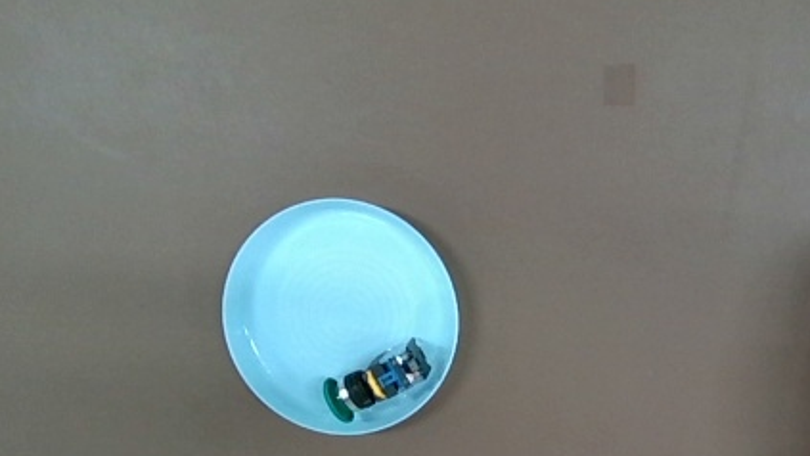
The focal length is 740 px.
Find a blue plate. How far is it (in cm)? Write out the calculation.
Location: (337, 280)
Edge pixels: (223, 317), (458, 317)
Size in pixels = 458 - 223 = 235 px
Actual size ~ 18.4 cm
Distance from the camera = focal length * actual size / size in pixels = 740 * 18.4 / 235 = 57.9 cm
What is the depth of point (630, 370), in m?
0.58
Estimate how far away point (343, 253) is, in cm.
57.6
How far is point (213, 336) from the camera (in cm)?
59.6
